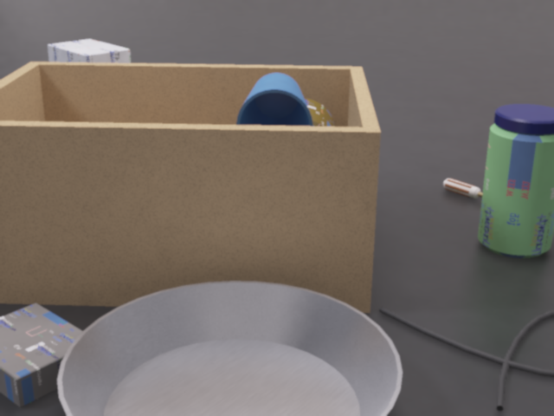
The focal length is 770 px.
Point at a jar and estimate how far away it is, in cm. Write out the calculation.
Position in the image: (519, 182)
Endpoints: (513, 256), (530, 104)
Size in pixels = √((530 − 513)² + (256 − 104)²) = 153 px
Real size ≈ 15.8 cm
Distance = focal length × real size / size in pixels = 770 × 15.8 / 153 = 79.5 cm
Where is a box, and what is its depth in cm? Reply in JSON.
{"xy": [32, 352], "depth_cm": 59.3}
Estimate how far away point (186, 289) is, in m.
0.651
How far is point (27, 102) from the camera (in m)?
0.846
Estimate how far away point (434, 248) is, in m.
0.831
